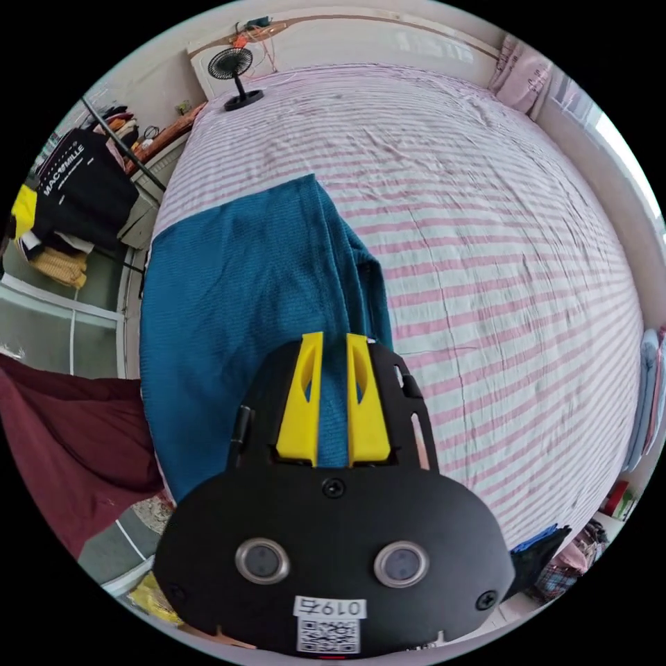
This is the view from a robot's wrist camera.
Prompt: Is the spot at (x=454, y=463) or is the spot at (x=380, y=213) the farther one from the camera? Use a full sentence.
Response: Looking at the spot at (x=454, y=463) and the spot at (x=380, y=213), the one further back is the spot at (x=380, y=213).

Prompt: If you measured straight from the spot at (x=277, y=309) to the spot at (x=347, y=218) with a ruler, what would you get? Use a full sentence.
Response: The estimated distance from the spot at (x=347, y=218) to the spot at (x=277, y=309) is 18.3 cm.

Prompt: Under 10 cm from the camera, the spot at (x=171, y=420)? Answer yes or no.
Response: no

